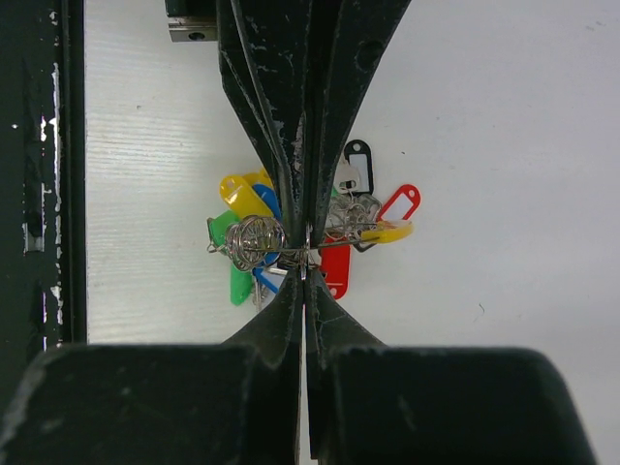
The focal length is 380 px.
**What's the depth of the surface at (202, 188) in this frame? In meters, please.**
roughly 0.266 m

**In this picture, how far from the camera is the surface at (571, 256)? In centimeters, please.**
roughly 35.2 cm

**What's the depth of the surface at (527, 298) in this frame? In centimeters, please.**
roughly 33.7 cm

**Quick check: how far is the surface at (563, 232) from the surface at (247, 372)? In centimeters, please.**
roughly 39.9 cm

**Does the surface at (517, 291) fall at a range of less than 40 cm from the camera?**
yep

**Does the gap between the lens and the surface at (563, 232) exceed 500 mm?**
nope

